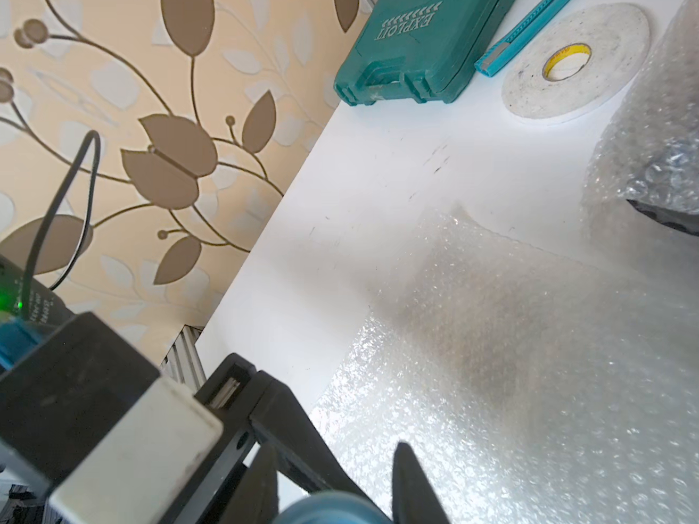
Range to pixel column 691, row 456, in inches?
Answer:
8.1 inches
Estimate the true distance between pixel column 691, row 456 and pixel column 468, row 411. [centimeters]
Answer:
12.4 centimeters
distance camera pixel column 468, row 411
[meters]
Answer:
0.289 meters
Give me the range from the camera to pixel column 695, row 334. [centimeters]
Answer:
22.6 centimeters
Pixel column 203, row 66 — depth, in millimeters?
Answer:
592 millimeters
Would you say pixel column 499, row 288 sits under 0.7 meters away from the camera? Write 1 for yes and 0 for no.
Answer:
1
